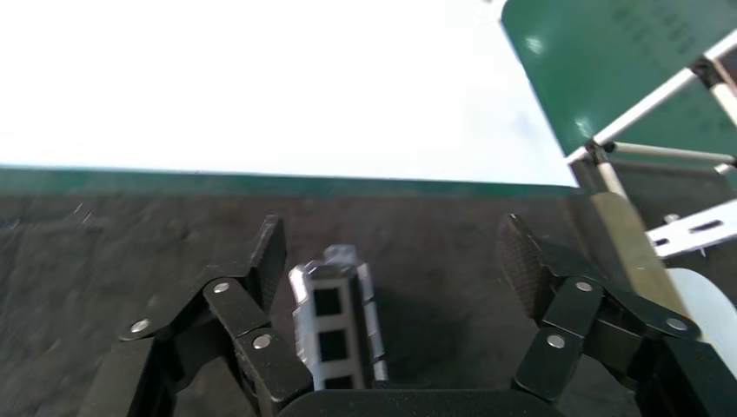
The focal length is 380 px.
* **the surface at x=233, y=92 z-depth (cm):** 36
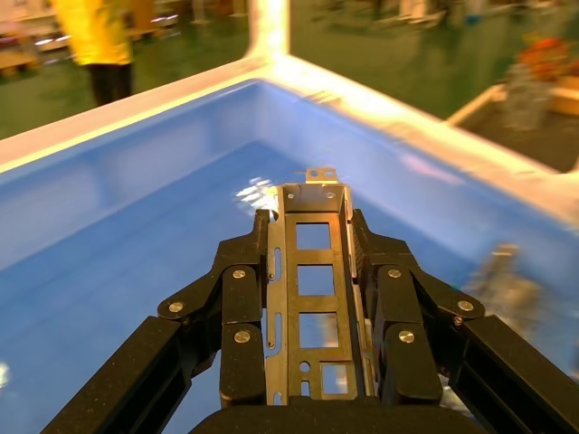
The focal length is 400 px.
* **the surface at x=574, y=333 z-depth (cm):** 25
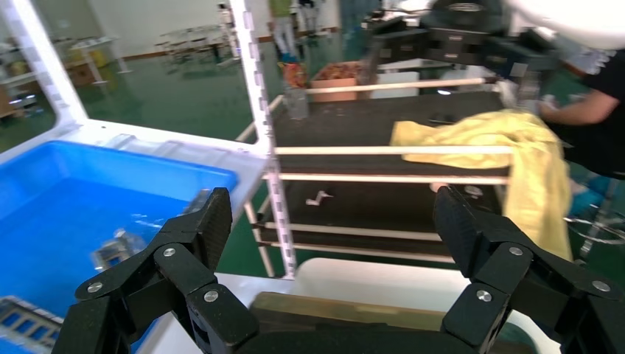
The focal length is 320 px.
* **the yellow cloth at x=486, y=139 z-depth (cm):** 103
